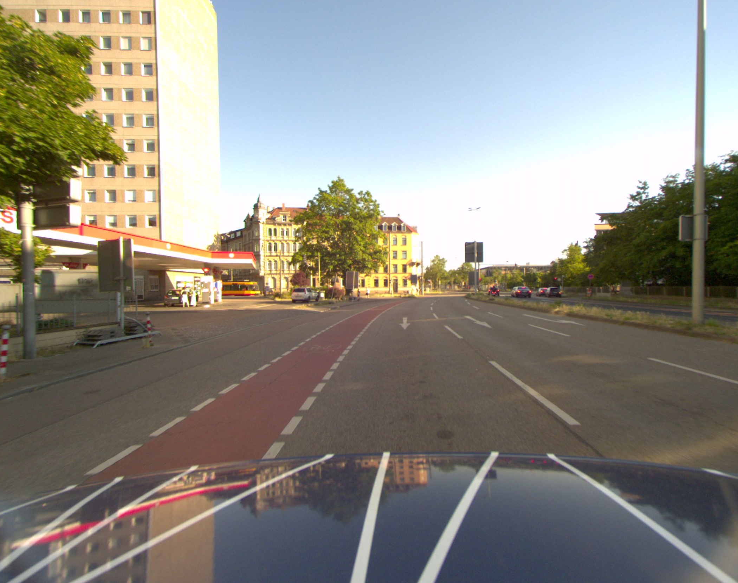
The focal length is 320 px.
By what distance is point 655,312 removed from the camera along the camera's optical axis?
56.2 ft

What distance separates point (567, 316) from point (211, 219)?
46194 millimetres

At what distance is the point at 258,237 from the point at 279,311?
59.7m

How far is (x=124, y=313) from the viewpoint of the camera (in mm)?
10914

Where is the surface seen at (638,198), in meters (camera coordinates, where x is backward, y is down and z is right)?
(-31.51, -9.61, 27.90)

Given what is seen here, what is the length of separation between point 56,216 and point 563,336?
529 inches

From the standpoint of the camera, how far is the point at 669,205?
84.6 ft

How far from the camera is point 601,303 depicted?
2680cm

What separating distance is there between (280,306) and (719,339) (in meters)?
25.5

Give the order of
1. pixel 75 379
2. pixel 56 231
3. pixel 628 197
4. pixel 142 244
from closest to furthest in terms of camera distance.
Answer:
pixel 75 379 < pixel 56 231 < pixel 142 244 < pixel 628 197

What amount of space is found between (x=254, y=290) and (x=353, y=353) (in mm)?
65909

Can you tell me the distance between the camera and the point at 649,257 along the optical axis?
981 inches

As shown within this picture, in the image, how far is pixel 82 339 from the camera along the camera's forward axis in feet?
30.6

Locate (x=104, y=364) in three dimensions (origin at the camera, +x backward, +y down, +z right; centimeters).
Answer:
(-785, 171, -617)

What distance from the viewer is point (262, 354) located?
868 cm

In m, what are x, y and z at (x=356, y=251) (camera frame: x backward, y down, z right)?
(-42.51, -5.22, -1.61)

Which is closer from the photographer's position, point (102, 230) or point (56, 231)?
point (56, 231)

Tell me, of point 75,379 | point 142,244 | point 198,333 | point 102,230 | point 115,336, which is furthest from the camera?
point 142,244

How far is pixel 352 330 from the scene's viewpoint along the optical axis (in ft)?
42.3

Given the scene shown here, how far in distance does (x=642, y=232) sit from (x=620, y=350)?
27.7m

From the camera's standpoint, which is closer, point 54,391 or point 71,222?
point 54,391

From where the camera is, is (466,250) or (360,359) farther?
(466,250)

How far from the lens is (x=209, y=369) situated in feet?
23.7
